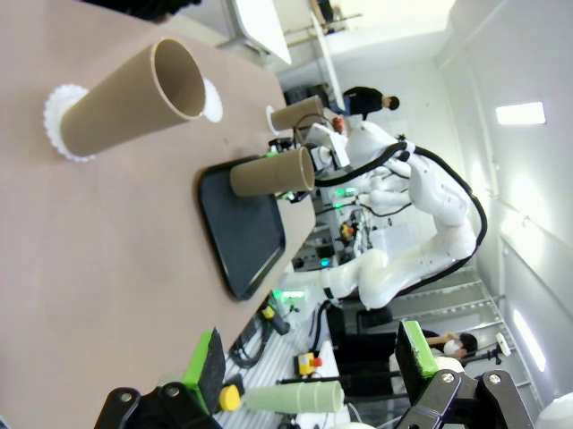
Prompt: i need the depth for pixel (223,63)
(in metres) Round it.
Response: 0.73 metres.

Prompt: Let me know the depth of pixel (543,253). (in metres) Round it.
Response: 2.74 metres.

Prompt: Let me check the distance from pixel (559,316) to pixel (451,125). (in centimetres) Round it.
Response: 336 centimetres.

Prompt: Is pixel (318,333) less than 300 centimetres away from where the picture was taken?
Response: Yes.

